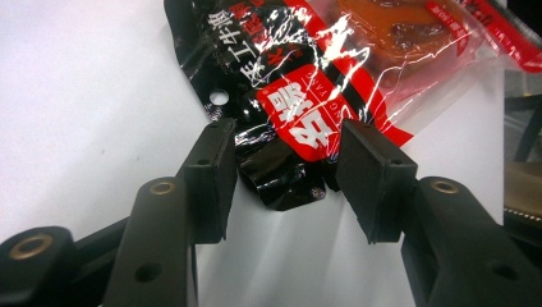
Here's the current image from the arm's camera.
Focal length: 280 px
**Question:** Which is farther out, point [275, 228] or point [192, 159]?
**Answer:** The farther one is point [275, 228].

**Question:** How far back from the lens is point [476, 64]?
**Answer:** 13.9 centimeters or so.

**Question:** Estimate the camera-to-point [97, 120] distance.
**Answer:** I'd estimate 11.0 centimeters.

